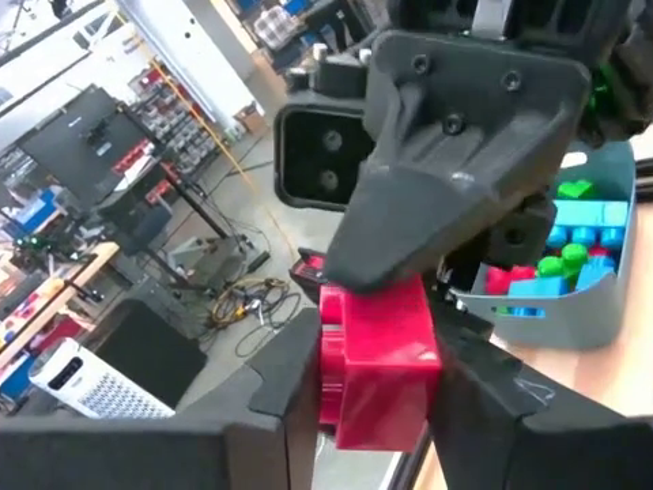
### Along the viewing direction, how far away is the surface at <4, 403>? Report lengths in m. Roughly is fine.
About 2.6 m from the camera.

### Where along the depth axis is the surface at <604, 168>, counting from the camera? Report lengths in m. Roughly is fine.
It's about 0.6 m away.

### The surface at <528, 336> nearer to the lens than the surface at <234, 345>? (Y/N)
Y

